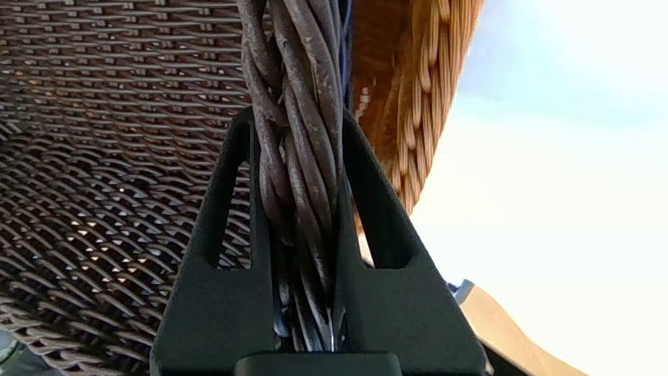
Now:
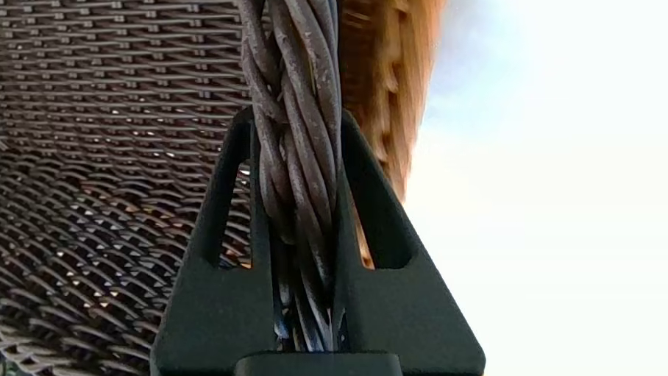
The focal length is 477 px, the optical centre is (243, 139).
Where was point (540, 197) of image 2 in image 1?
[579, 132]
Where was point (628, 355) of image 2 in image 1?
[663, 299]
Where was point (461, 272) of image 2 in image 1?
[491, 216]
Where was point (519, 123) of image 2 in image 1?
[562, 52]
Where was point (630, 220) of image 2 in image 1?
out of view
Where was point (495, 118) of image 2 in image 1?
[536, 48]
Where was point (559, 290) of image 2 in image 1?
[593, 232]
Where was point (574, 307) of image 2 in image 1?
[608, 250]
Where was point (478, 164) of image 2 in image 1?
[515, 98]
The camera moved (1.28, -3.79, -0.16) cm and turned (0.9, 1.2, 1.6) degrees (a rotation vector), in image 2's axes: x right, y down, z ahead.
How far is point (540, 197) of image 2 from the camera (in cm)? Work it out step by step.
Same point in image 1: (579, 132)
Lens distortion: small
Corrected for the turn = (579, 132) rotated by (-0.9, -1.2, -1.6) degrees = (564, 130)
Shift in y = 130 - 197 = -67 px
Pixels from centre = 130 - 139 = -9 px
Depth = (focal length * move down - pixels from centre * move ahead) / shift = (477 * (-3.79) - (-9) * (-0.16)) / (-67) = (-1807.83 - 1.44) / (-67) = -1809.27 / (-67) = 27.0 cm
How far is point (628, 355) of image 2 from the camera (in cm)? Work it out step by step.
Same point in image 1: (663, 299)
Lens distortion: small
Corrected for the turn = (663, 299) rotated by (-0.9, -1.2, -1.6) degrees = (652, 293)
Shift in y = 293 - 355 = -62 px
Pixels from centre = 293 - 139 = 154 px
Depth = (focal length * move down - pixels from centre * move ahead) / shift = (477 * (-3.79) - 154 * (-0.16)) / (-62) = (-1807.83 - (-24.64)) / (-62) = -1783.19 / (-62) = 28.8 cm
